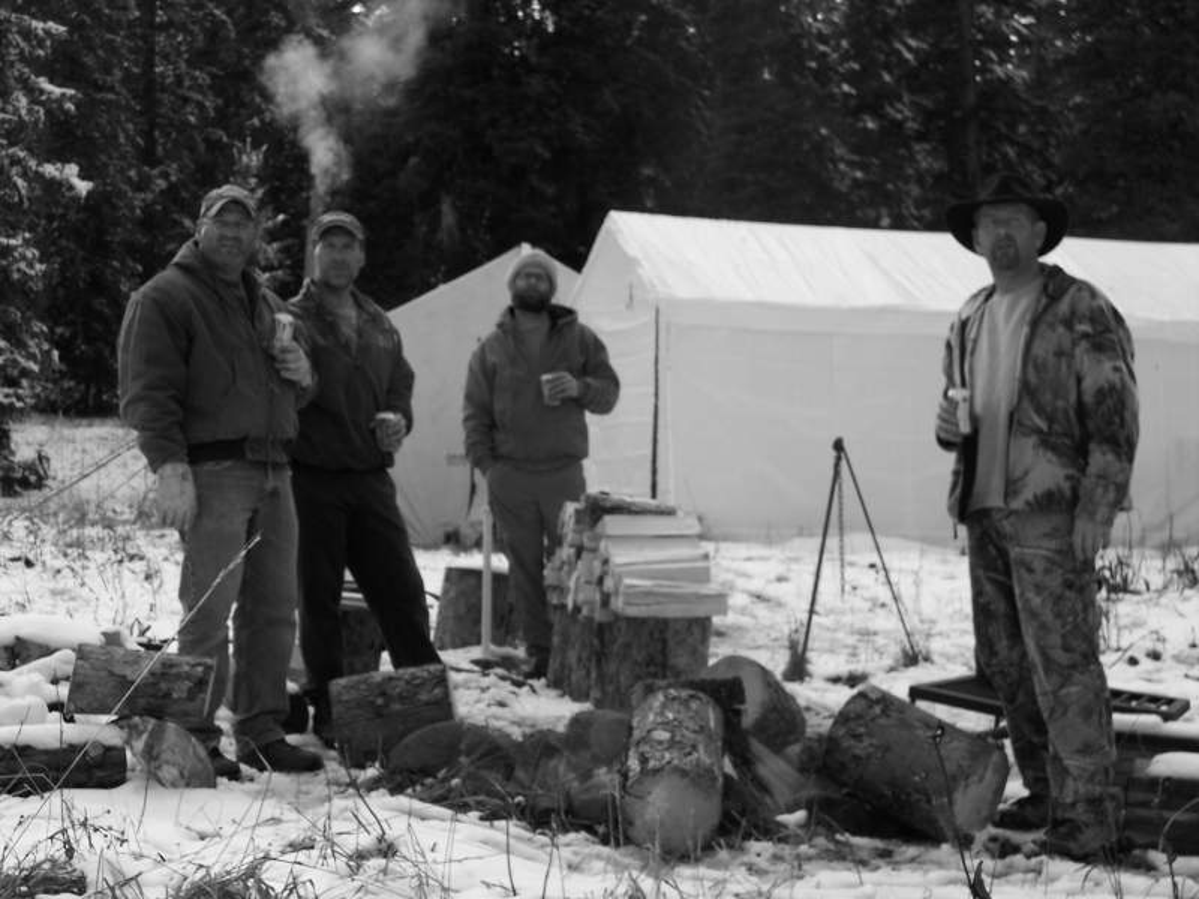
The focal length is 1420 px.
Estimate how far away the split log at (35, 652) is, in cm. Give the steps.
Opposite edges: (13, 664), (56, 648)
Real span ≈ 15.7 cm
Span in the image = sqrt((56 - 13)^2 + (664 - 648)^2) = 46 px
Depth = focal length * real span / span in the image = 1420 * 15.7 / 46 = 484.7 cm
